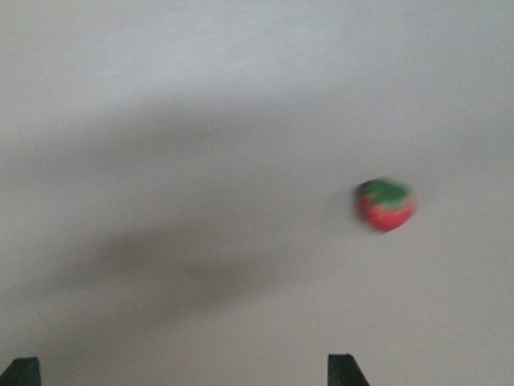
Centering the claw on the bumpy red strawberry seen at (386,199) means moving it 5 in to the right and 1 in up.
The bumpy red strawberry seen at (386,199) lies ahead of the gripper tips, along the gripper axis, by 6 in.
